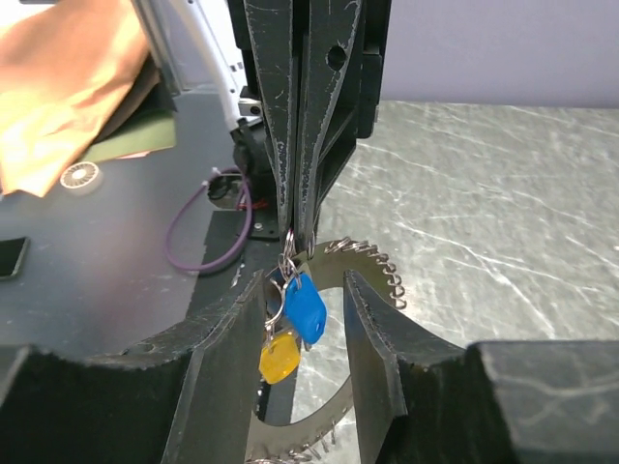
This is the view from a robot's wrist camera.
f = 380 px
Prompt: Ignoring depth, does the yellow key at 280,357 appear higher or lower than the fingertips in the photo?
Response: lower

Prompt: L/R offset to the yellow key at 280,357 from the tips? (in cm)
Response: left: 1.2 cm

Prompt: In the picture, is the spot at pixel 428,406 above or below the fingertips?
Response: below

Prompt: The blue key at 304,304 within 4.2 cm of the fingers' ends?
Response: yes

